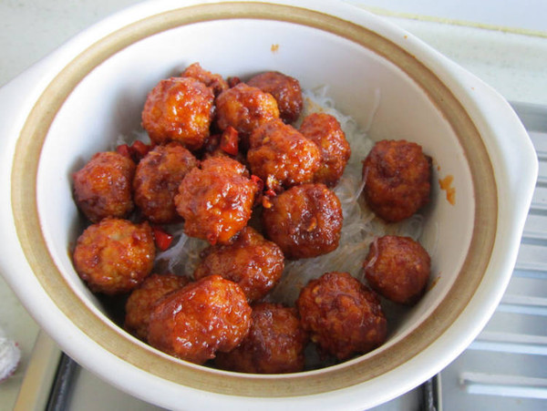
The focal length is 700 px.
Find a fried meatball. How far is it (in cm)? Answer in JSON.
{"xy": [201, 320], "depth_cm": 29.4}
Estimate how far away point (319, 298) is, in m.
0.322
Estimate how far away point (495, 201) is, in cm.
31.0
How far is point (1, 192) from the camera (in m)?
0.293
